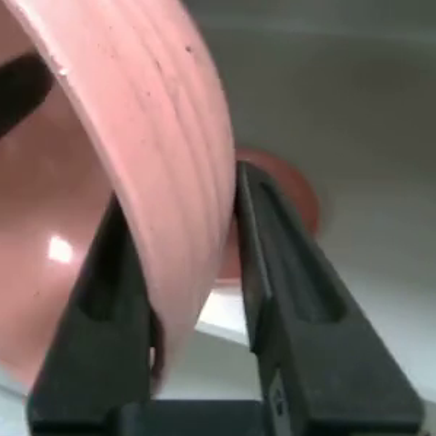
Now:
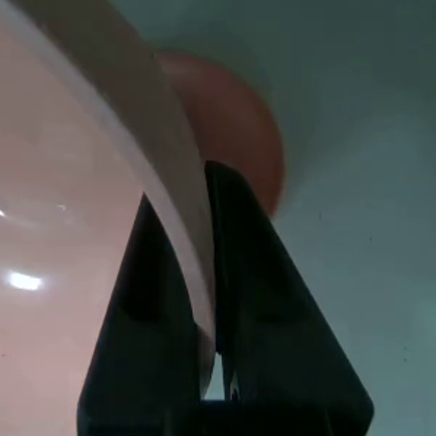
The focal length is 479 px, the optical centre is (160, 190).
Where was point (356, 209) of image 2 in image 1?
[372, 252]
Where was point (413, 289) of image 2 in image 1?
[406, 296]
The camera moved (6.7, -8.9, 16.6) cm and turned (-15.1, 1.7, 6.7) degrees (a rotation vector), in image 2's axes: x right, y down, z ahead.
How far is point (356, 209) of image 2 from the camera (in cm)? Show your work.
In image 1: (372, 252)
Lens distortion: small
Corrected for the turn = (372, 252) rotated by (15.1, -1.7, -6.7) degrees = (355, 101)
Disparity in y = 101 - 209 = -108 px
Pixels from centre = 101 - 190 = -89 px
Depth = (focal length × move down - pixels from centre × move ahead) / disparity = (479 × (-8.9) - (-89) × 16.6) / (-108) = (-4263.1 - (-1477.4)) / (-108) = -2785.7 / (-108) = 25.8 cm
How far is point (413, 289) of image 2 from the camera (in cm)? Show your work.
In image 1: (406, 296)
Lens distortion: small
Corrected for the turn = (406, 296) rotated by (15.1, -1.7, -6.7) degrees = (388, 140)
Disparity in y = 140 - 289 = -149 px
Pixels from centre = 140 - 190 = -50 px
Depth = (focal length × move down - pixels from centre × move ahead) / disparity = (479 × (-8.9) - (-50) × 16.6) / (-149) = (-4263.1 - (-830)) / (-149) = -3433.1 / (-149) = 23.0 cm
